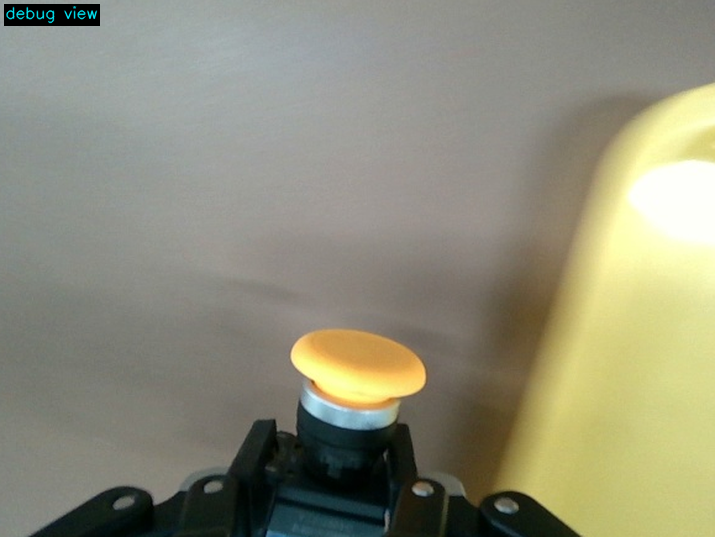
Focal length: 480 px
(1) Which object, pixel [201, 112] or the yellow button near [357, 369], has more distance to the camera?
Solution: Pixel [201, 112].
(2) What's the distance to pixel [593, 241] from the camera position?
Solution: 7.9 inches.
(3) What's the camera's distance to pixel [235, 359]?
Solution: 8.7 inches.
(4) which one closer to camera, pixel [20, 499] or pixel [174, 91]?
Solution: Pixel [174, 91].
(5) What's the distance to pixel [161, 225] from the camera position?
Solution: 8.3 inches.
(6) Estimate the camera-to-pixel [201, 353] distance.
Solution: 8.8 inches.
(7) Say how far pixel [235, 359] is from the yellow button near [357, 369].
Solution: 4.3 inches.
